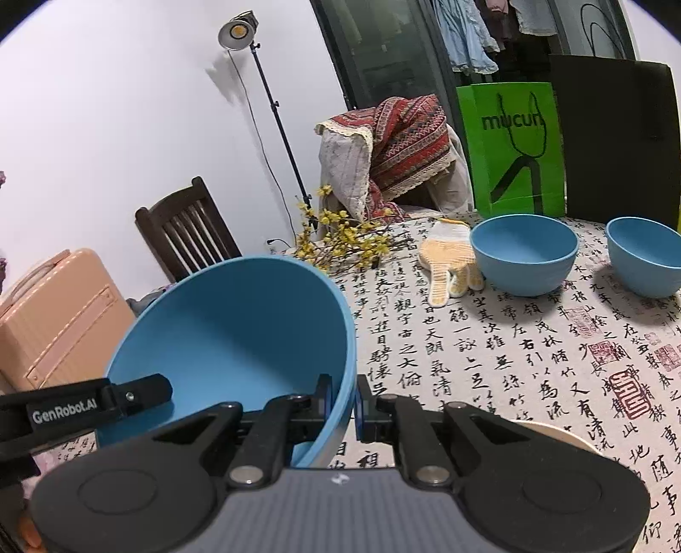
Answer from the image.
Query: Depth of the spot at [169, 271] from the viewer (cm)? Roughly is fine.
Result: 92 centimetres or so.
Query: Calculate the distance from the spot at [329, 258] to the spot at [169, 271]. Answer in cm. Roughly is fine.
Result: I'd say 64 centimetres.
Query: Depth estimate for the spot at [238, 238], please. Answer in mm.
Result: The camera is 1451 millimetres from the spot at [238, 238].
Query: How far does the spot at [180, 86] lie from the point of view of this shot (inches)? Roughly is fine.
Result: 41 inches, roughly.
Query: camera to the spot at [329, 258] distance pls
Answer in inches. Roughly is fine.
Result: Roughly 22 inches from the viewpoint.
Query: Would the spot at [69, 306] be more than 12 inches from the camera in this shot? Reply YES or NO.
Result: YES.
